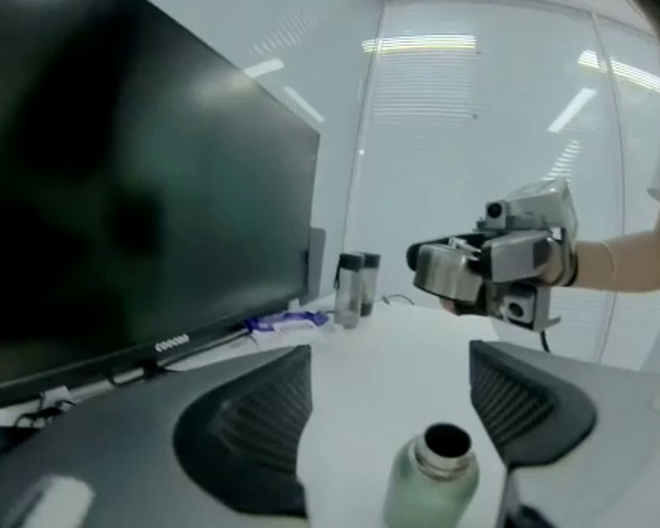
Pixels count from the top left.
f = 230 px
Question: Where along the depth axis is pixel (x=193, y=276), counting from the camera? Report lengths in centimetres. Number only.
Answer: 27.7

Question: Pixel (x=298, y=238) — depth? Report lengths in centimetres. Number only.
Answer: 47.2

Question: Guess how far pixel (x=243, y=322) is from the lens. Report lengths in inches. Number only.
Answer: 19.5

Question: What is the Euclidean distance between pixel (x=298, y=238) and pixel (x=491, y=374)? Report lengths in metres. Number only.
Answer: 0.431

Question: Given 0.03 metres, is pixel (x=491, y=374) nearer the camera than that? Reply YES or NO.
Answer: NO.

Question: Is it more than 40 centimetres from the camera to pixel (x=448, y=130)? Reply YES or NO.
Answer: YES.

